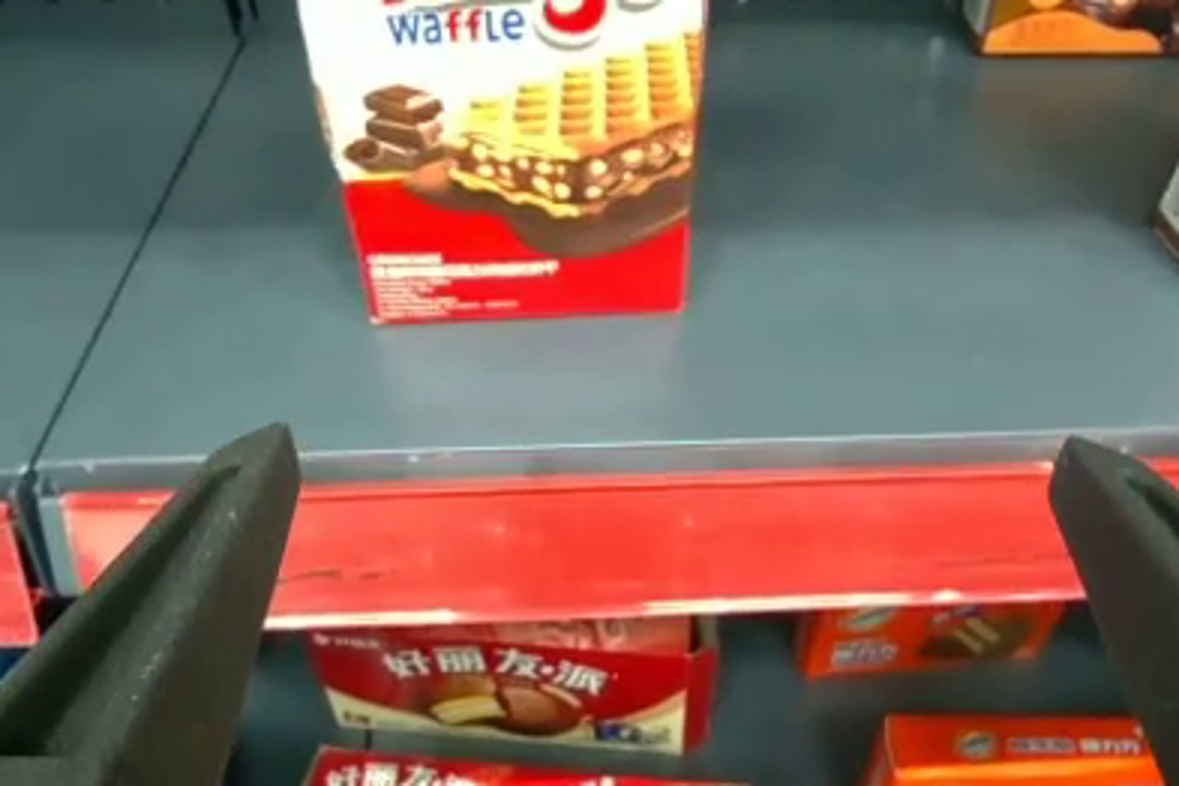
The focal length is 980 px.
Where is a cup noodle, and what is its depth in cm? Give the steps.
Position in the image: (589, 682)
Endpoints: (325, 685), (712, 685)
Apparent span = 712 - 325 = 387 px
Actual span ~ 23.3 cm
Distance from the camera = focal length * actual span / apparent span = 980 * 23.3 / 387 = 59.0 cm
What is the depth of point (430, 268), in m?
0.267
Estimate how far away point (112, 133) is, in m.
0.360
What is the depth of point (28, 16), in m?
0.410
